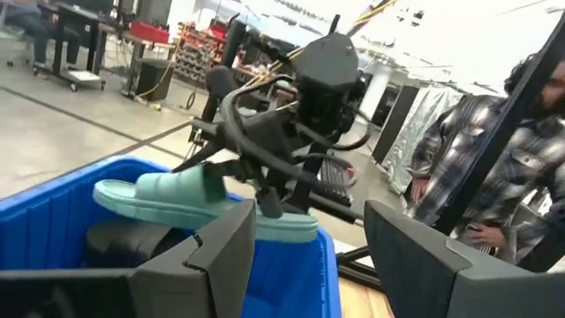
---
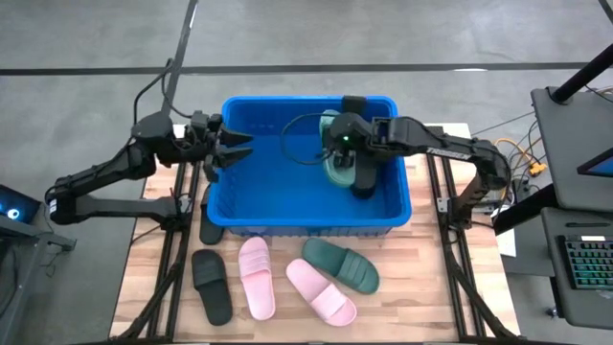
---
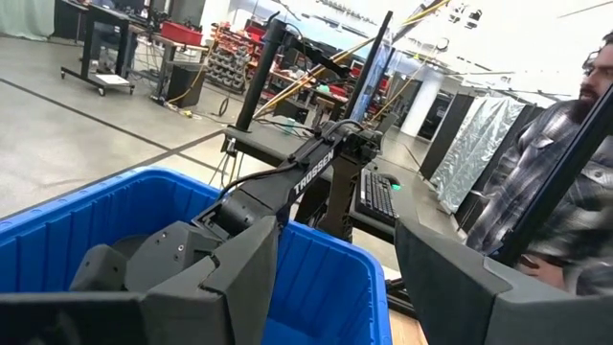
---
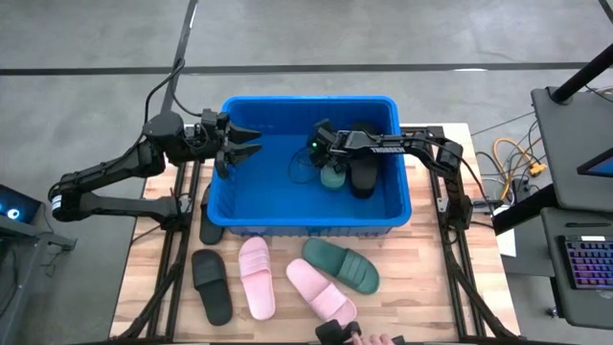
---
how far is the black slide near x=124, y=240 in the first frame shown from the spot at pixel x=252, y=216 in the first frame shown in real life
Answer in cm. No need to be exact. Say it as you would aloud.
Forty-seven centimetres

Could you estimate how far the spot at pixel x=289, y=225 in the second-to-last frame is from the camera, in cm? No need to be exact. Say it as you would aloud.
Fifty-three centimetres

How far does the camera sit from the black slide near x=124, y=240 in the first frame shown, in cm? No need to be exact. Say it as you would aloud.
Forty-eight centimetres

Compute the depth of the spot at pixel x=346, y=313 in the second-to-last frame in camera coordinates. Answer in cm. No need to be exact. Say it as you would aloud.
Fifty-one centimetres

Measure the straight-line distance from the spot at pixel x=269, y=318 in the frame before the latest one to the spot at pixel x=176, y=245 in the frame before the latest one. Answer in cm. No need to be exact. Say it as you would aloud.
Thirty-five centimetres

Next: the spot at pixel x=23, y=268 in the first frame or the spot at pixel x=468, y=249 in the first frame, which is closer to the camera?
The spot at pixel x=468, y=249 in the first frame

